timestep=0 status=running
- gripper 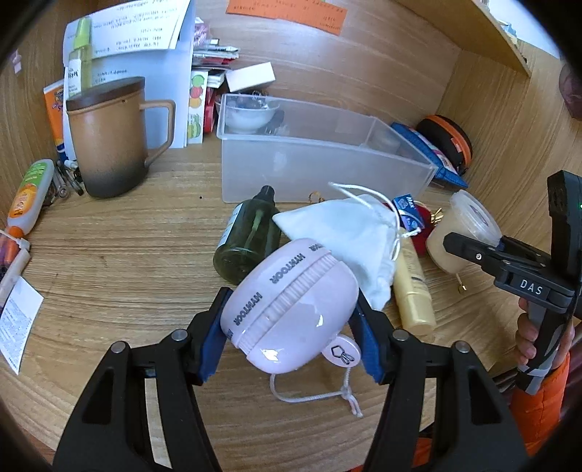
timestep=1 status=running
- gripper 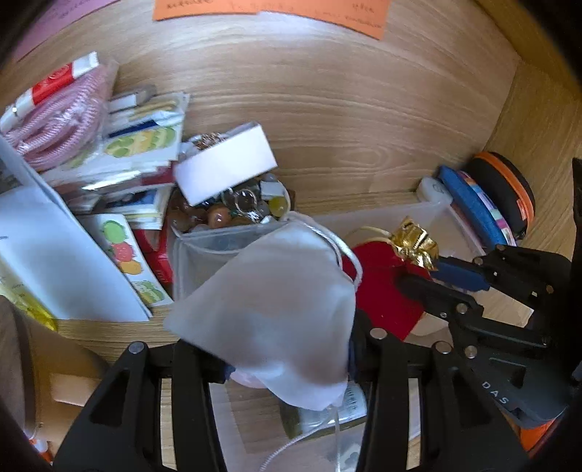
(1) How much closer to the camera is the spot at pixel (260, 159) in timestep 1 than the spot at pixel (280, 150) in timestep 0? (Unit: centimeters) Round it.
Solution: 3 cm
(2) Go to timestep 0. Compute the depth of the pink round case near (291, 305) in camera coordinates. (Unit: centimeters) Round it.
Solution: 7 cm
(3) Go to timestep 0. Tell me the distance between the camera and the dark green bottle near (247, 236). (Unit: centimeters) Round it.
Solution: 14 cm
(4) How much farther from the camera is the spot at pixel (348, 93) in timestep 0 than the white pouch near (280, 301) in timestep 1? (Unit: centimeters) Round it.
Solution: 29 cm
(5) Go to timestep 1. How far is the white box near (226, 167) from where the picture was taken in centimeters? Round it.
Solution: 15 cm
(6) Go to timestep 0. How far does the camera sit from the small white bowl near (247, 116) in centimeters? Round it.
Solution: 29 cm
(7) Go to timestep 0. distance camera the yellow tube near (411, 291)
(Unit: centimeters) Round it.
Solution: 15 cm
